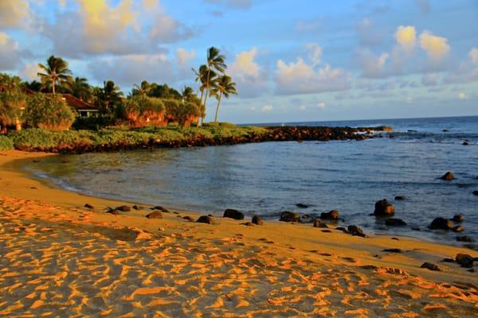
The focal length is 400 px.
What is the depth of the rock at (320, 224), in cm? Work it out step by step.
Opposite edges: (313, 223), (328, 225)
True span ≈ 39.6 cm
Span in pixels = √((328 − 313)² + (225 − 223)²) = 15 px
Distance from the camera = focal length × true span / span in pixels = 400 × 39.6 / 15 = 1056.0 cm
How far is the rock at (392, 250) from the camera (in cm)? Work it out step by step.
Opposite edges: (382, 250), (401, 250)
True span ≈ 38.6 cm
Span in pixels = 401 − 382 = 19 px
Distance from the camera = focal length × true span / span in pixels = 400 × 38.6 / 19 = 812.6 cm
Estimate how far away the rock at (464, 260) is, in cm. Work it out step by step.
Opposite edges: (454, 260), (474, 260)
True span ≈ 35.4 cm
Span in pixels = 474 − 454 = 20 px
Distance from the camera = focal length × true span / span in pixels = 400 × 35.4 / 20 = 708.0 cm
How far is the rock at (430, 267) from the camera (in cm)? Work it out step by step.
Opposite edges: (420, 265), (440, 270)
True span ≈ 35.4 cm
Span in pixels = √((440 − 420)² + (270 − 265)²) = 21 px
Distance from the camera = focal length × true span / span in pixels = 400 × 35.4 / 21 = 674.3 cm
